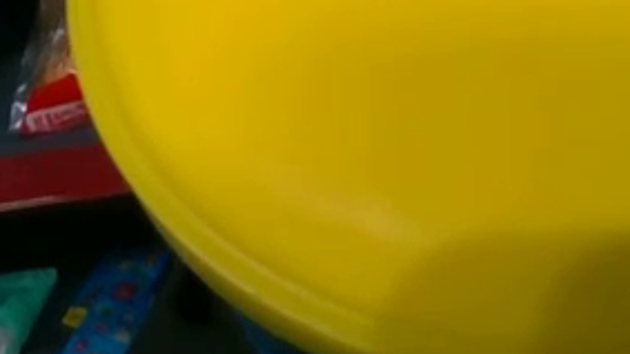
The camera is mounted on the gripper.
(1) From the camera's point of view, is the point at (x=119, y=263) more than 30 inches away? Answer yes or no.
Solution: Yes.
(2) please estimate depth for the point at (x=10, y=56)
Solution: 26.8 inches.
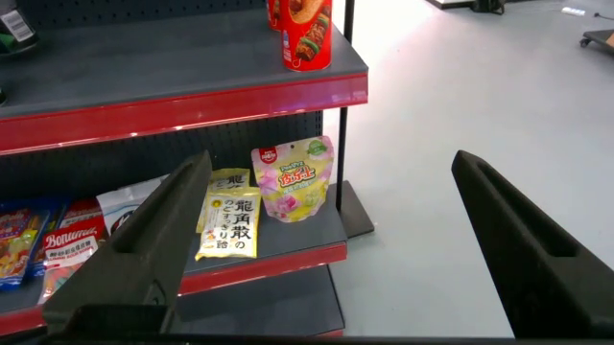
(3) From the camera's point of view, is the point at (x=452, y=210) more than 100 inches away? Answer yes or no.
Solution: No.
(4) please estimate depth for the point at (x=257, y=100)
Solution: 15.6 inches.
